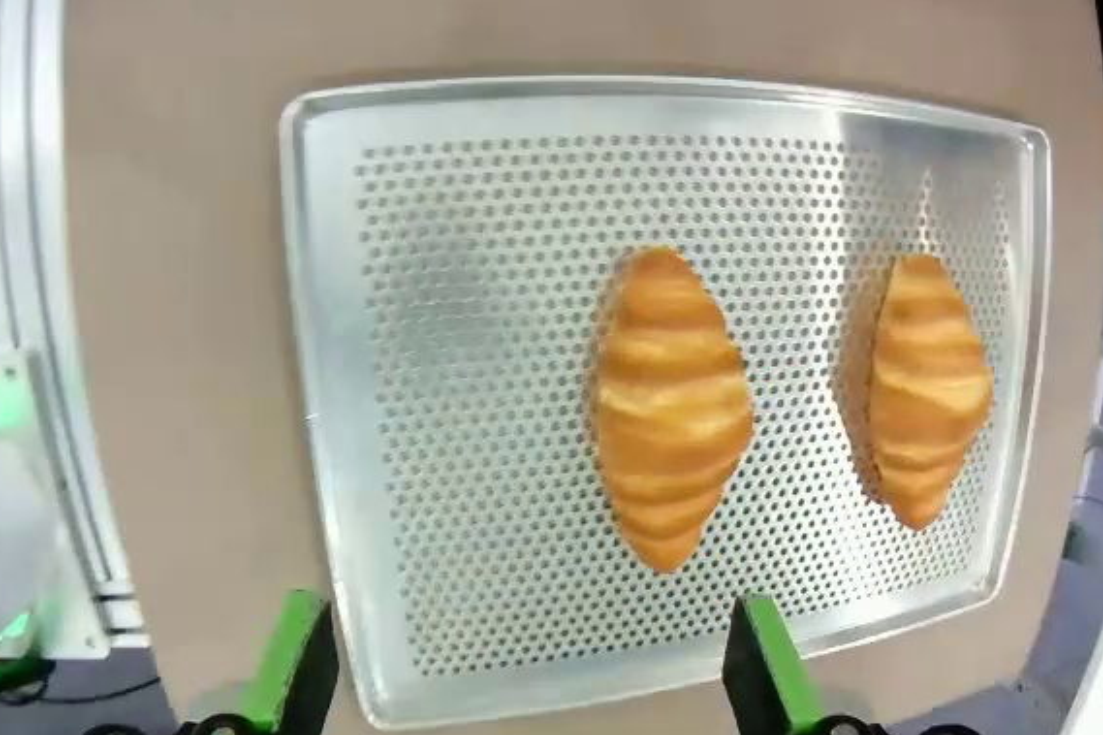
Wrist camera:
How much jaw opening does the croissant at (673, 408) require, in cm? A rough figure will do. Leave out the unit.
7

The croissant at (673, 408): how long, in cm? A rough figure will do. Leave out the unit.
14

Could you tell me how far apart the bread at (931, 383) and the perforated metal tray at (462, 214) really are, in cm? A rough figure will do. Leave out the unit.
23

